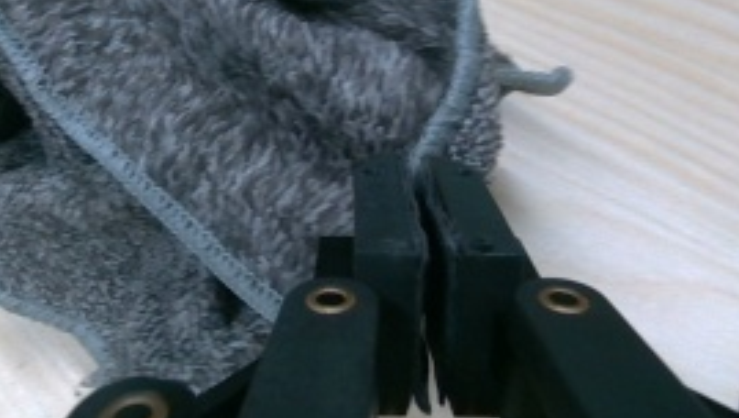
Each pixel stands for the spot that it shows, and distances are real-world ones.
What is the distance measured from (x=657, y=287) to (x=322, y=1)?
0.121 meters

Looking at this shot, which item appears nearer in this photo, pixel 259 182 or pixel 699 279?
pixel 259 182

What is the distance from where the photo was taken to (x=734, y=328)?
0.162m

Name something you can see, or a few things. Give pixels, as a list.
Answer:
- cloth (232, 111)

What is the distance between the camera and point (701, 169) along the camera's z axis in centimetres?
18.4

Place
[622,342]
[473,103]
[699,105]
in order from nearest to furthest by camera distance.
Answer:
[622,342], [473,103], [699,105]

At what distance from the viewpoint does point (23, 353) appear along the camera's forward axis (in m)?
0.171

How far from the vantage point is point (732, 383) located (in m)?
0.156

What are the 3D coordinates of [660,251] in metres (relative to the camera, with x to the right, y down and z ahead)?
(0.083, 0.012, 0.173)

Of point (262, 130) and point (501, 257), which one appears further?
point (262, 130)

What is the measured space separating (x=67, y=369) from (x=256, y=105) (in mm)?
91

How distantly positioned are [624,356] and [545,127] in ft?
0.460

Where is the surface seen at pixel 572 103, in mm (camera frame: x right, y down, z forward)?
(68, -35, 198)

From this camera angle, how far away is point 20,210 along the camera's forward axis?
0.162 metres

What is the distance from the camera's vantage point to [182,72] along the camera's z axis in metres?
0.162

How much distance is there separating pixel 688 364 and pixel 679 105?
0.084 m

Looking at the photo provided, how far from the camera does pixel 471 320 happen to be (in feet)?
0.261

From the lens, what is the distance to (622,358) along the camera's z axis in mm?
63
